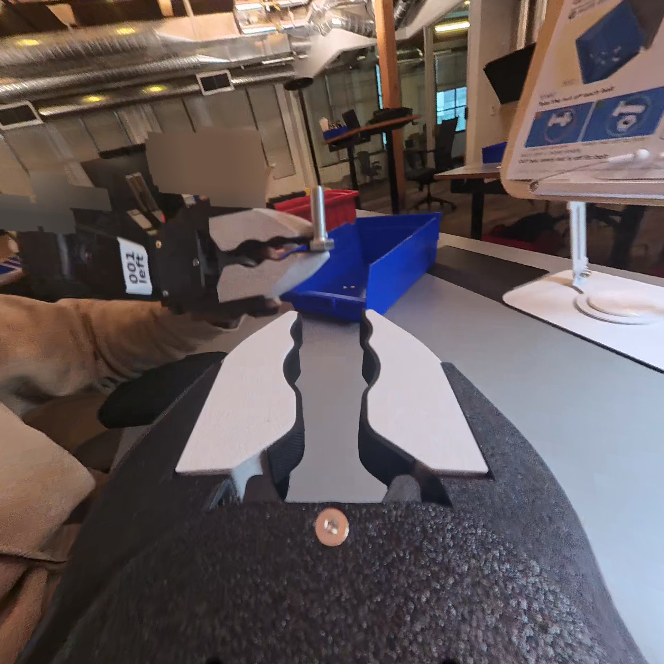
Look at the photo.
> Need depth of the grey table @ 538,413 from the camera.
A. 26.1 centimetres B. 54.9 centimetres C. 243.3 centimetres D. 115.6 centimetres
A. 26.1 centimetres
> Which object has the greater depth, the white stand @ 592,298 or the bolt @ 318,215?
A. the bolt B. the white stand
B. the white stand
> Farther one, the red bin @ 339,203 or the surface at 564,226?
A. the red bin @ 339,203 B. the surface at 564,226
B. the surface at 564,226
> Depth to the blue bin @ 398,257, please.
A. 80.7 centimetres B. 44.8 centimetres
B. 44.8 centimetres
> Which is farther out, the surface at 73,104 or the surface at 331,487?
A. the surface at 331,487 B. the surface at 73,104
B. the surface at 73,104
> distance from camera to the surface at 20,143?
A. 471.6 centimetres B. 1005.8 centimetres
A. 471.6 centimetres
> What's the distance to the surface at 418,33 from the camera position?
A. 470.0 centimetres B. 318.9 centimetres
A. 470.0 centimetres
